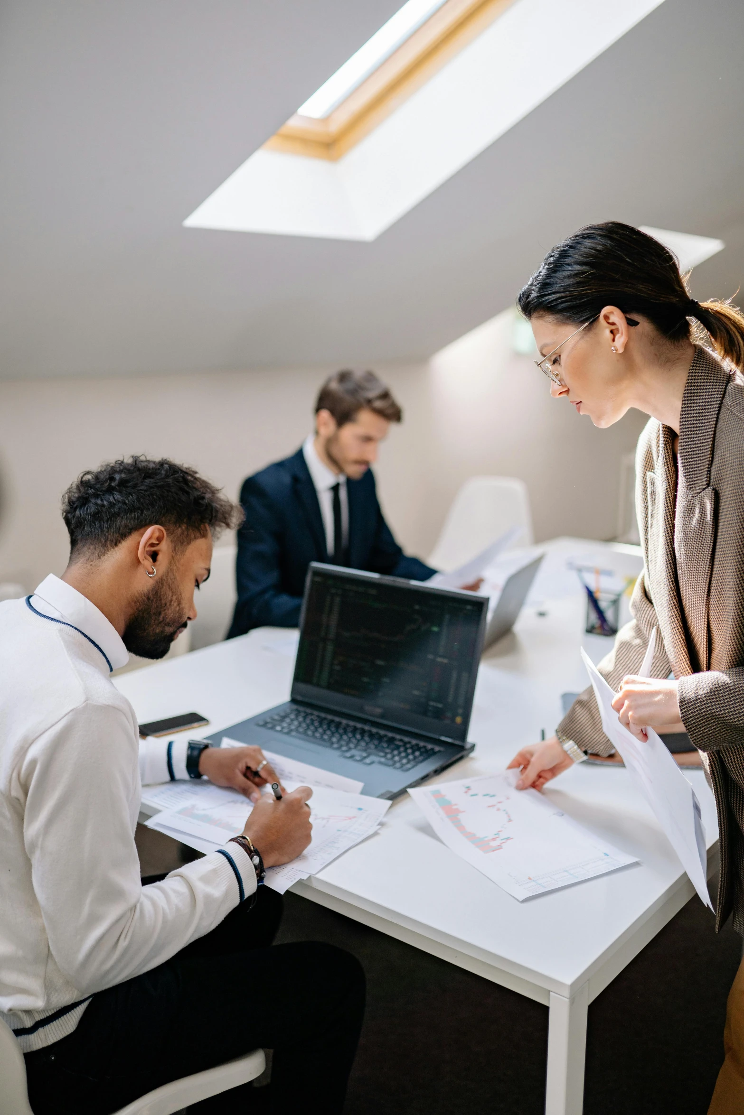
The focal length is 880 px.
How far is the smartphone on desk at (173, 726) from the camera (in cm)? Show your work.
Opposite edges: (139, 734), (206, 718)
True size ≈ 13.7 cm
Apparent size = √((206 - 139)² + (734 - 718)²) = 69 px
Depth = focal length · true size / apparent size = 880 · 13.7 / 69 = 174.7 cm
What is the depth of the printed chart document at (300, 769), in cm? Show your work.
Opposite edges: (220, 746), (359, 793)
True size ≈ 25.7 cm
Apparent size = √((359 - 220)² + (793 - 746)²) = 147 px
Depth = focal length · true size / apparent size = 880 · 25.7 / 147 = 153.9 cm
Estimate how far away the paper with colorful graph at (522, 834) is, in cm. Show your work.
Opposite edges: (408, 791), (637, 861)
True size ≈ 36.1 cm
Apparent size = √((637 - 408)² + (861 - 791)²) = 239 px
Depth = focal length · true size / apparent size = 880 · 36.1 / 239 = 132.9 cm
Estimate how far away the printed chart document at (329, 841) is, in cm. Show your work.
Opposite edges: (147, 824), (377, 827)
True size ≈ 36.2 cm
Apparent size = √((377 - 147)² + (827 - 824)²) = 230 px
Depth = focal length · true size / apparent size = 880 · 36.2 / 230 = 138.5 cm
